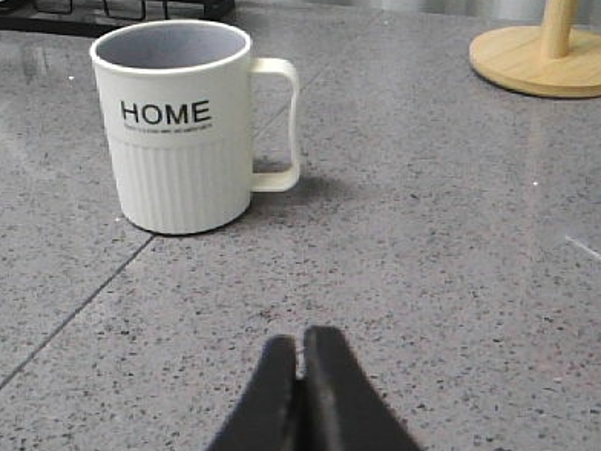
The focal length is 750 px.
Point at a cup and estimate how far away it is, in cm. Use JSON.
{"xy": [175, 77], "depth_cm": 35.7}
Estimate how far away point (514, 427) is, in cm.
28.9
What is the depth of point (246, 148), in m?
0.407
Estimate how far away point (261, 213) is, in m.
0.427
